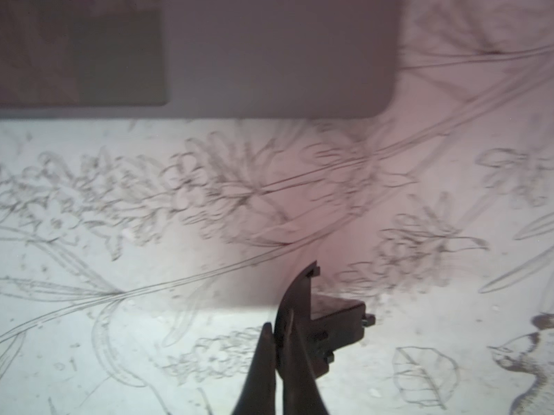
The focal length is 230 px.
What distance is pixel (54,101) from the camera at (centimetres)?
Roughly 8.6 cm from the viewpoint.
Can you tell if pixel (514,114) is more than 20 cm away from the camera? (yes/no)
no
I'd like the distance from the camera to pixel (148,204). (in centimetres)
10.4 cm or so.
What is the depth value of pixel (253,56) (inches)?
I'd estimate 3.3 in.
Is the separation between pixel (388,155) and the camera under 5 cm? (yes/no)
no
